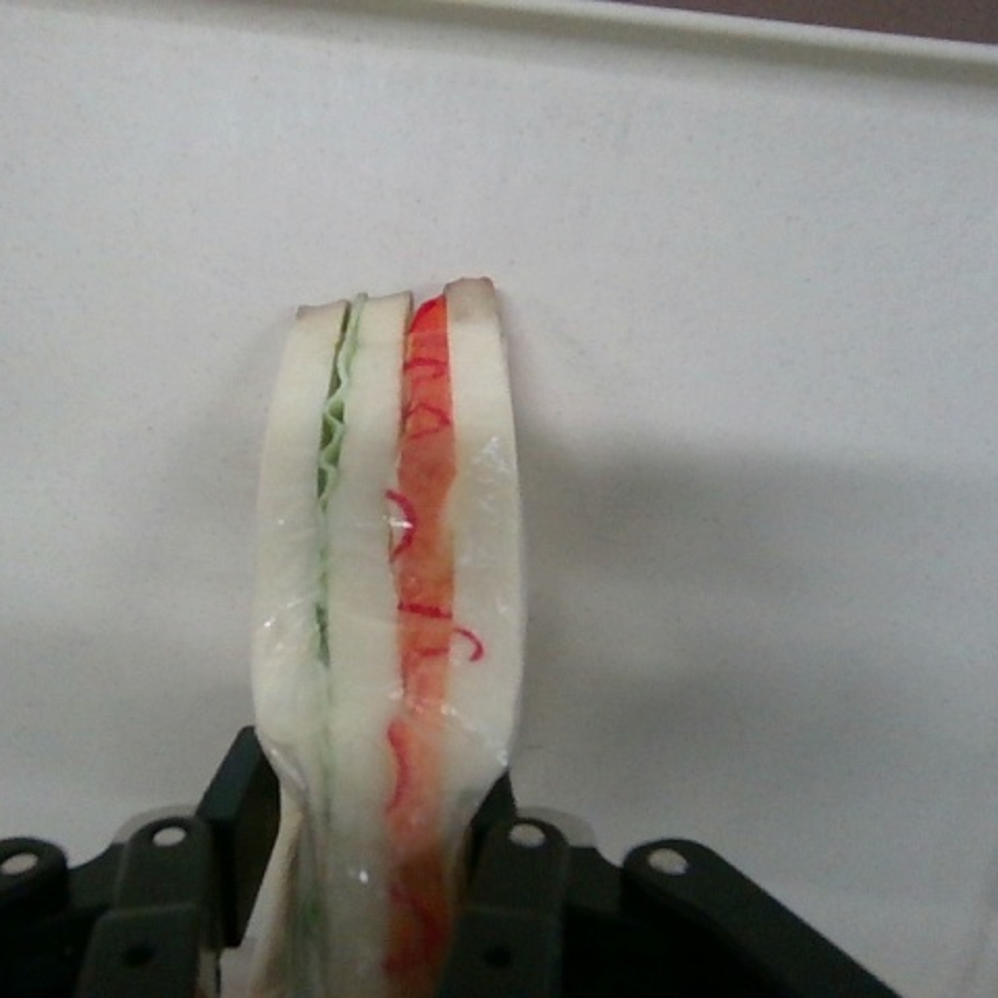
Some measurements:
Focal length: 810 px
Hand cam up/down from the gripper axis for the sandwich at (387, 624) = up
